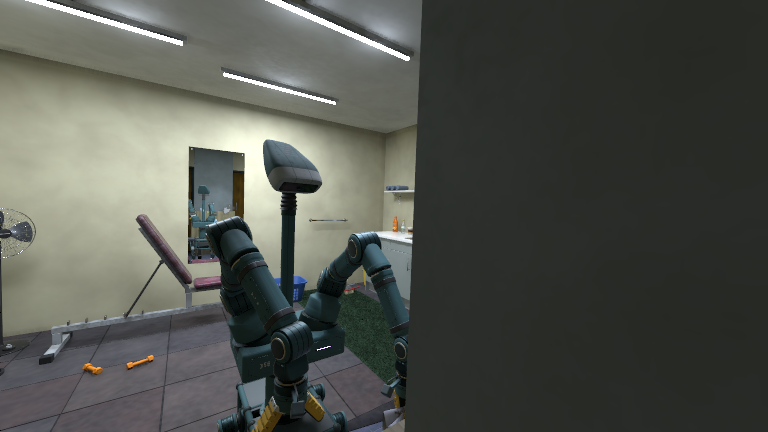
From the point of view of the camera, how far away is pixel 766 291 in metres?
0.126

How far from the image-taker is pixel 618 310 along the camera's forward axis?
0.168 meters

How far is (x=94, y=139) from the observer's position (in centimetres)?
285.5

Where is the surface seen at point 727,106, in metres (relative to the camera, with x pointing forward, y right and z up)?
(0.135, 0.165, 0.053)

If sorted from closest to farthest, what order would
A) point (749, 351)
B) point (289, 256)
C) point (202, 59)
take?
point (749, 351)
point (289, 256)
point (202, 59)

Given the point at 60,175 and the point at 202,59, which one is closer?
the point at 202,59

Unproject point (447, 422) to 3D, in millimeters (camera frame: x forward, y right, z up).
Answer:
(276, 62, -203)

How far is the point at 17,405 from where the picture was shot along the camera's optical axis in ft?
5.798

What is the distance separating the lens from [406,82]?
2859mm

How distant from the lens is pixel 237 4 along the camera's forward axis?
1.803 meters

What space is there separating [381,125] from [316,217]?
1772 mm

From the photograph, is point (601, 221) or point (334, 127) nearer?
point (601, 221)

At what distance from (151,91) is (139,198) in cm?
118.4

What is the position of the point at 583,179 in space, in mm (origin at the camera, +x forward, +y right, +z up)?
(183, 130, 24)

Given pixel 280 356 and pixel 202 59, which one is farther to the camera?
pixel 202 59

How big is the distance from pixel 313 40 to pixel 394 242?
2.453 meters

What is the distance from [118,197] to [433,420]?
12.981ft

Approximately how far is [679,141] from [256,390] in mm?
1576

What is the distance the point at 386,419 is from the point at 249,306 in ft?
1.913

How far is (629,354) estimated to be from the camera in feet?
0.538

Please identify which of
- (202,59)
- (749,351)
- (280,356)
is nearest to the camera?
(749,351)

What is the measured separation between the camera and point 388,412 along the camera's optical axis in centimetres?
79.3

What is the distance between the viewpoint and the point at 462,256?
10.32 inches
